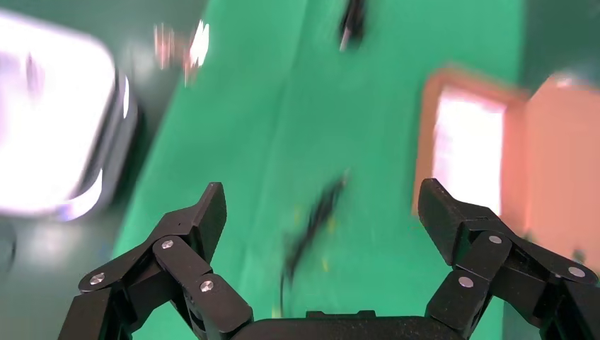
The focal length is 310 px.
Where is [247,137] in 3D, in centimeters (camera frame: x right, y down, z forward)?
(-8.2, -5.4, 46.4)

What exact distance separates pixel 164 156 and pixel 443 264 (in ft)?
1.52

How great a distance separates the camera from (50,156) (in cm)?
40.5

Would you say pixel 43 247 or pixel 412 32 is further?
pixel 412 32

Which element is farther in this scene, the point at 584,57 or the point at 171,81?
the point at 584,57

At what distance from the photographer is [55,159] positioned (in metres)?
0.41

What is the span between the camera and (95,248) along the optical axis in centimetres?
41.0

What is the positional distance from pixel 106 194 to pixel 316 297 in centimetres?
32.5

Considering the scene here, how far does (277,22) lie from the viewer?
20.35 inches

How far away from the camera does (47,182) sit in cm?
40.0

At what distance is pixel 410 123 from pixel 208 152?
34.3 cm

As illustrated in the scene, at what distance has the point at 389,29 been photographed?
571mm

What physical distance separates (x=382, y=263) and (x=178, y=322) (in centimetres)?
29.7

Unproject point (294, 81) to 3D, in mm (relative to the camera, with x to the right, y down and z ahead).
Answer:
(-12, -150, 503)

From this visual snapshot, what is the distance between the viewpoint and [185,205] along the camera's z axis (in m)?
0.42

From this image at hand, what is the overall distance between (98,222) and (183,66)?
251 millimetres

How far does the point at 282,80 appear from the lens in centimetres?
49.8

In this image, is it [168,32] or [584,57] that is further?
[584,57]

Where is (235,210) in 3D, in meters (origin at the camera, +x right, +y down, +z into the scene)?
(-0.094, 0.052, 0.440)

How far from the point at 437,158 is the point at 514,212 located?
15.1 centimetres

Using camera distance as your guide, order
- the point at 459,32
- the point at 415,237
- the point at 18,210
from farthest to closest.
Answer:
the point at 459,32
the point at 415,237
the point at 18,210

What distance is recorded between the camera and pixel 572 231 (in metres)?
0.49

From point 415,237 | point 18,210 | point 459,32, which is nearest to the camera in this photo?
point 18,210
